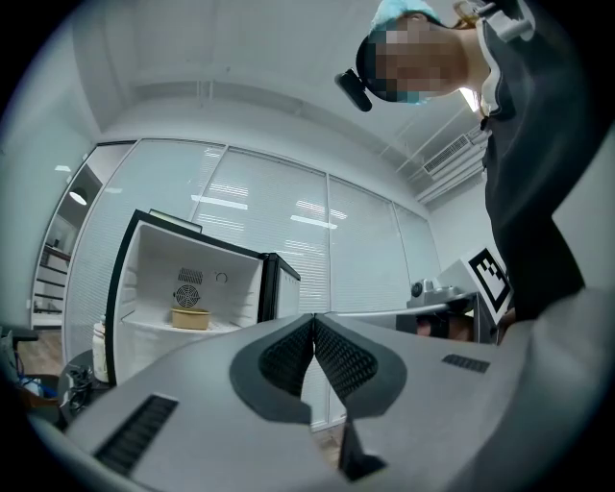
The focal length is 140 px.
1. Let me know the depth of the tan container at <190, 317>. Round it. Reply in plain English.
The tan container at <190, 317> sits 30 cm from the camera.
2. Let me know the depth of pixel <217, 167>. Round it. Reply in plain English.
Pixel <217, 167> sits 107 cm from the camera.
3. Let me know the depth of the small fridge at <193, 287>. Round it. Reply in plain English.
The small fridge at <193, 287> sits 44 cm from the camera.
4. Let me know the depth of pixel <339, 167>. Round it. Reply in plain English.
Pixel <339, 167> sits 167 cm from the camera.
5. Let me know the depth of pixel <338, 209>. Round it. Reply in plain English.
Pixel <338, 209> sits 142 cm from the camera.
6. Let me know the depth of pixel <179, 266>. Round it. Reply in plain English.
Pixel <179, 266> sits 42 cm from the camera.
